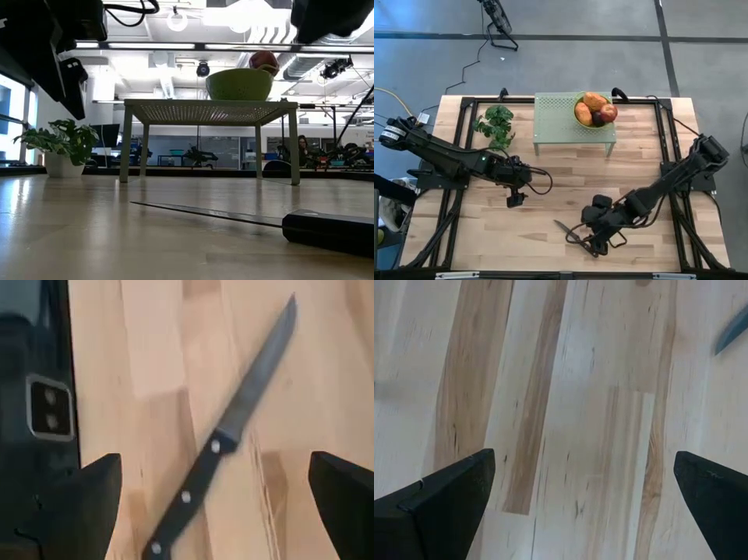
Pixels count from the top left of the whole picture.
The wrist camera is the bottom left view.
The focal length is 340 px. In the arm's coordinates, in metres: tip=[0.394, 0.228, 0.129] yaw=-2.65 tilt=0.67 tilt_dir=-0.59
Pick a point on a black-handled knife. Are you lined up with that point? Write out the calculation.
Black-handled knife: pixel (221, 444)
Spot straight below the gripper: (275, 474)
Offset right in the picture ≈ -0.033 m
Offset up in the picture ≈ 0.020 m
Picture right, in the arm's axes = (cos(yaw), sin(yaw)) = (cos(-2.65), sin(-2.65)) = (-0.882, -0.472)
Picture up, in the arm's axes = (-sin(yaw), cos(yaw)) = (0.472, -0.882)
Move = offset right × picture right + offset up × picture up = -0.033 × (-0.882, -0.472) + 0.020 × (0.472, -0.882) = (0.039, -0.002) m
Target = tip + move = (0.394, 0.228) + (0.039, -0.002) = (0.433, 0.226) m
Distance to move = √(0.039² + (-0.002)²) = 0.039 m
Lined up (within 0.02 m)? 0.039 ≥ 0.02, so no
